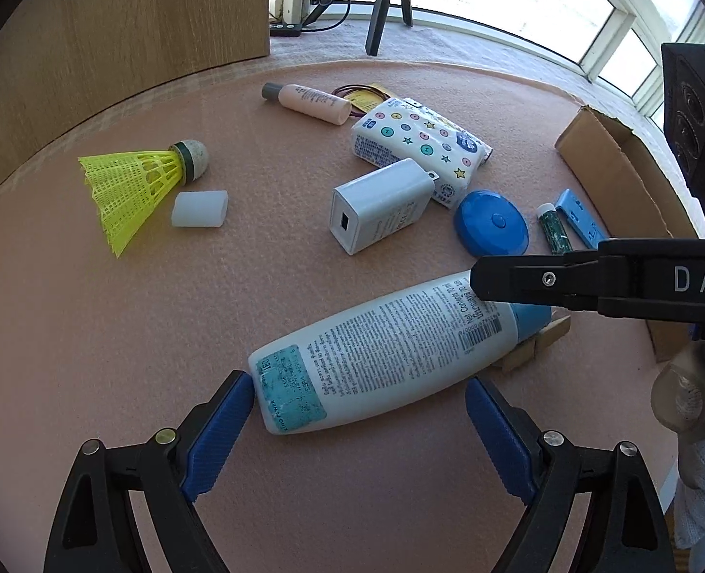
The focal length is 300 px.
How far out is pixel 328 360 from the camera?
4.35 inches

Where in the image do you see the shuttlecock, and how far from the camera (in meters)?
(132, 185), 0.115 meters

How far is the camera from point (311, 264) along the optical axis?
14.9cm

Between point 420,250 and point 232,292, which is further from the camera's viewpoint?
point 420,250

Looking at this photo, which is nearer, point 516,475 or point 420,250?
point 516,475

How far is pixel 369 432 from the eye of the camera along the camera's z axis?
0.120 m

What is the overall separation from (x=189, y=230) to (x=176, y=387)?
85mm

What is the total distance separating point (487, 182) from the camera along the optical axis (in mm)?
196

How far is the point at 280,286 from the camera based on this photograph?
0.142 metres

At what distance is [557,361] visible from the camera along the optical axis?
0.479 feet

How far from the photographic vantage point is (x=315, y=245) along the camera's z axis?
0.154m

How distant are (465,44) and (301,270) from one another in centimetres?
52.0

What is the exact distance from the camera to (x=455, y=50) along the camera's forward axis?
332 millimetres

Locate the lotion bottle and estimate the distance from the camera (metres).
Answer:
(383, 354), 0.111 metres

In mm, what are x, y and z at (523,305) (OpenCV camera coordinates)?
(82, 9, 125)

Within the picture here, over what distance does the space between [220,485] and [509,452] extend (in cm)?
11.7

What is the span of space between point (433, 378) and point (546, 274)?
0.202 ft

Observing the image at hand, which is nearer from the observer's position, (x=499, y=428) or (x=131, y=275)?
(x=499, y=428)

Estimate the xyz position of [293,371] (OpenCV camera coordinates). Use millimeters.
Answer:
(-23, 33, 110)
